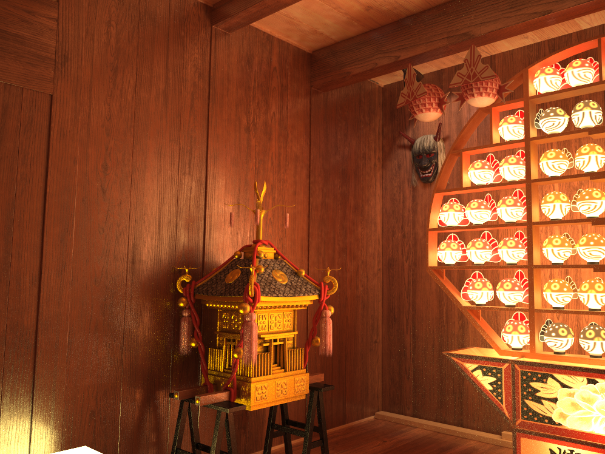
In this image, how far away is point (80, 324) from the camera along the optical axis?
8.03ft

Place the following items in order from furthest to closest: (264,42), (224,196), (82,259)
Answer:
(264,42), (224,196), (82,259)

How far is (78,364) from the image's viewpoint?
2.43 m

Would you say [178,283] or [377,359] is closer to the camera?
[178,283]

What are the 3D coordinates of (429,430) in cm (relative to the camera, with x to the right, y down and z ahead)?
(85, 136, 355)

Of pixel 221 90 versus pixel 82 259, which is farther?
pixel 221 90

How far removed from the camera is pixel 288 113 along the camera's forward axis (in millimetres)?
3444

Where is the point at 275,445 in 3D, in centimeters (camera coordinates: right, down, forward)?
(-16, 130, 321)

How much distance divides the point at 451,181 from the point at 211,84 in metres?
1.76

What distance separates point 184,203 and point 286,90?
108 centimetres

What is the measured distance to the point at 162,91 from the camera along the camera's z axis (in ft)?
9.21

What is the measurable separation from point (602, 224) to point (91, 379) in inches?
96.4

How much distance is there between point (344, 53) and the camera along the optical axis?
342 cm

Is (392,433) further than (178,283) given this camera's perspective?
Yes

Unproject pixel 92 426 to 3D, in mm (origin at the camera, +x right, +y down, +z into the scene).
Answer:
(-930, 889, 2459)

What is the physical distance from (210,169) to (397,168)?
1627mm

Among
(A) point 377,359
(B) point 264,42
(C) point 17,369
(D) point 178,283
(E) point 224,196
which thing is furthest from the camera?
(A) point 377,359

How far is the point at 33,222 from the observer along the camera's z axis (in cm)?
234

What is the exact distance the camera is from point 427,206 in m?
3.83

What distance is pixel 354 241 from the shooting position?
385 cm

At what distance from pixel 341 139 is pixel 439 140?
0.70 metres

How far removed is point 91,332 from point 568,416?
2.19 m

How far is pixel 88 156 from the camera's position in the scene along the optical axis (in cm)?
252
